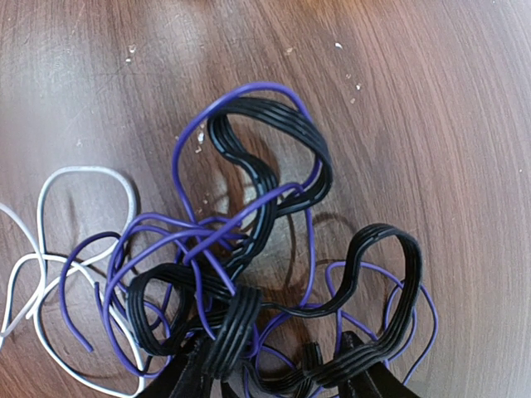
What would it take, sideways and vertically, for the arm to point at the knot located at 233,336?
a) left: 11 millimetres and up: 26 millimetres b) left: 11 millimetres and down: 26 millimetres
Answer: a
